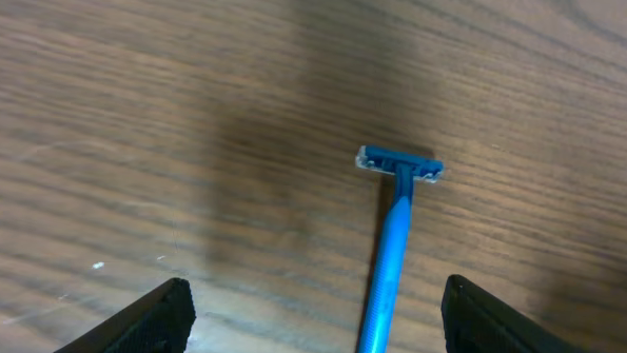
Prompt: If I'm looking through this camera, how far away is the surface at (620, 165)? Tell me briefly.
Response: The camera is separated from the surface at (620, 165) by 0.195 meters.

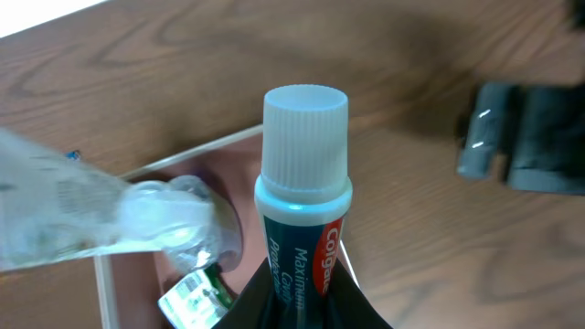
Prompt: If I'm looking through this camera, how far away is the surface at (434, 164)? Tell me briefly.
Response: The camera is separated from the surface at (434, 164) by 0.336 meters.

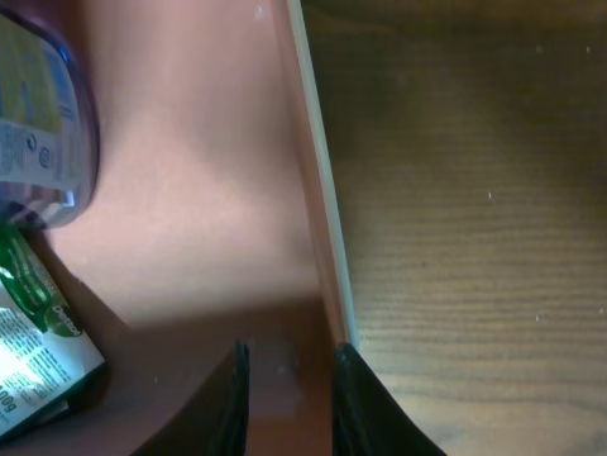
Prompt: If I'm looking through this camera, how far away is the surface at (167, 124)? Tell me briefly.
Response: The camera is separated from the surface at (167, 124) by 0.177 meters.

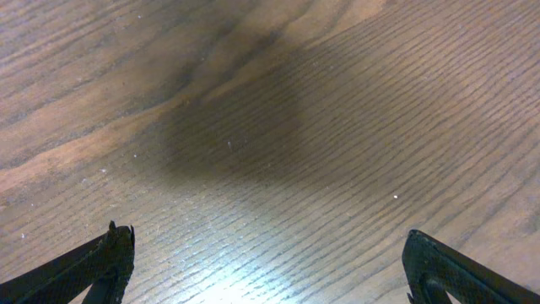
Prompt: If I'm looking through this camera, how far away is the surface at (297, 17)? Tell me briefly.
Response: The camera is separated from the surface at (297, 17) by 0.186 meters.

